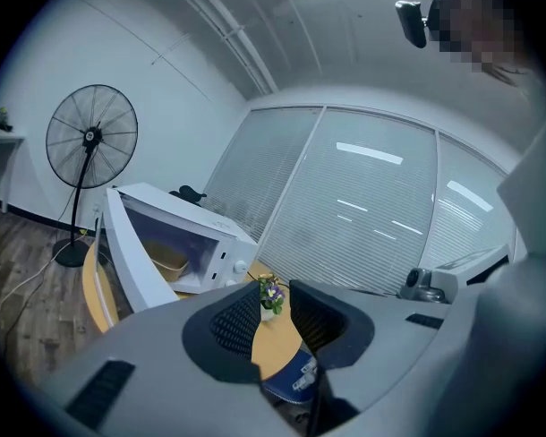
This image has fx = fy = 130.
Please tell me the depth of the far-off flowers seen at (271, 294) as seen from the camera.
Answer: 0.416 m
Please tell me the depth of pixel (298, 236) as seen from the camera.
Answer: 0.962 m
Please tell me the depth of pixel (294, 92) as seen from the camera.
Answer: 1.349 m
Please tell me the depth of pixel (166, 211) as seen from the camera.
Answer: 0.279 m
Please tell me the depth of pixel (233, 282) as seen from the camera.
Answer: 0.400 m
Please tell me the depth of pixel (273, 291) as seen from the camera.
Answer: 0.425 m
